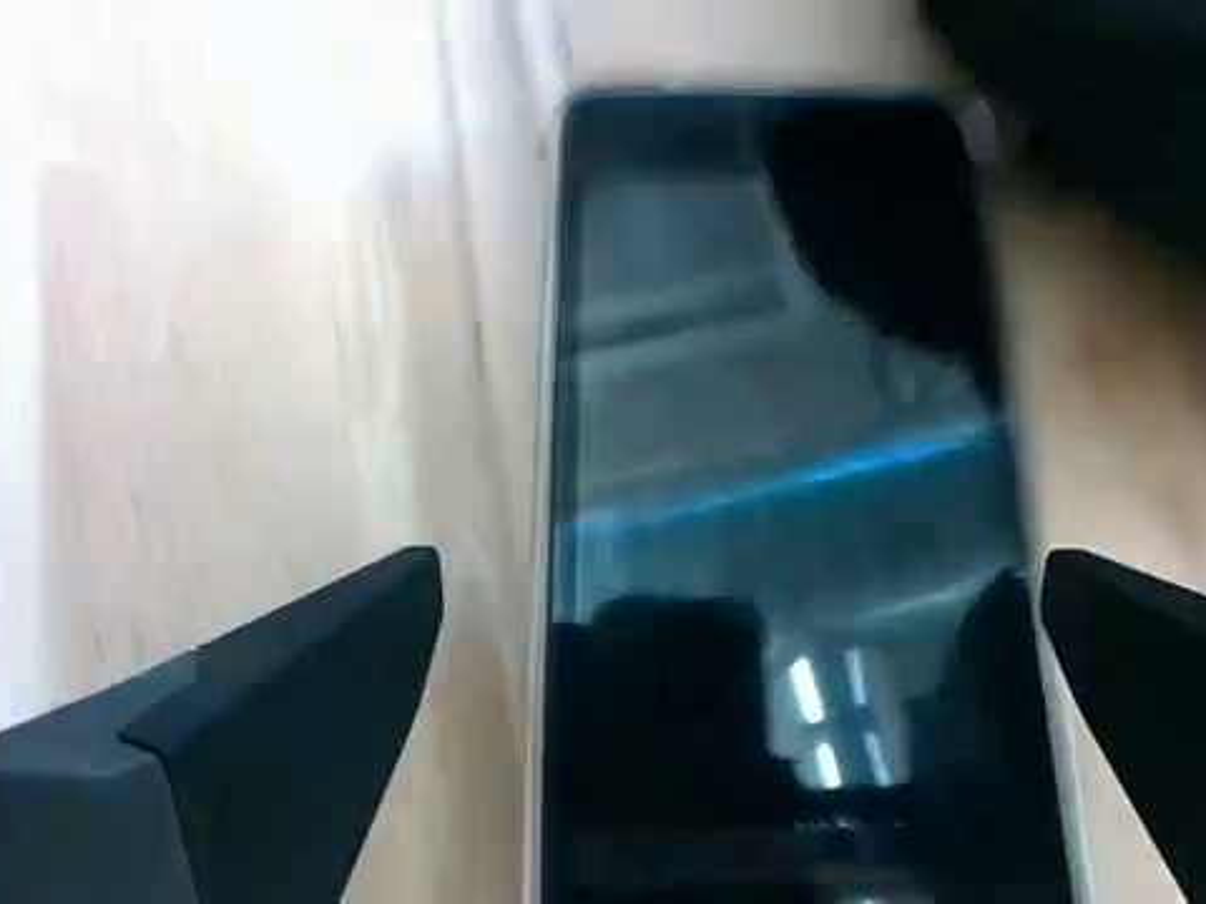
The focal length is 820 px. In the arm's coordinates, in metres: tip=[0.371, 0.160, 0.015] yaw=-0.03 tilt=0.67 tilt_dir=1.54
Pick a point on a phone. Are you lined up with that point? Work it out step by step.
Phone: pixel (797, 752)
Going straight down, the gripper lands at: (762, 608)
Gap right in the image ≈ 0.005 m
Gap up in the image ≈ -0.020 m
Image right, in the arm's axes = (cos(yaw), sin(yaw)) = (cos(-0.03), sin(-0.03)) = (1.000, -0.030)
Image up, in the arm's axes = (-sin(yaw), cos(yaw)) = (0.030, 1.000)
Move = gap right × image right + gap up × image up = 0.005 × (1.000, -0.030) + (-0.020) × (0.030, 1.000) = (0.004, -0.020) m
Goal = tip + move = (0.371, 0.160) + (0.004, -0.020) = (0.375, 0.140) m
Length of the move = √(0.004² + (-0.020)²) = 0.02040 m
Lined up (within 0.02 m)? 0.02040 ≥ 0.02, so no
